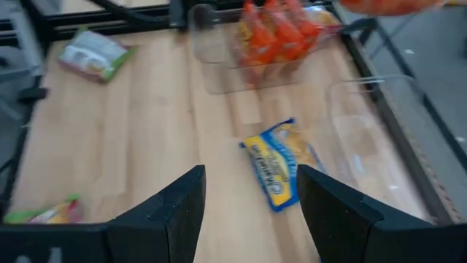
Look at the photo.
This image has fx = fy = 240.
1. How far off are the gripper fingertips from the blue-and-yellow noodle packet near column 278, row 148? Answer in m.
0.323 m
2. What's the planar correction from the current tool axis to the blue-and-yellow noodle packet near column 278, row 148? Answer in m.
right 0.072 m and down 0.120 m
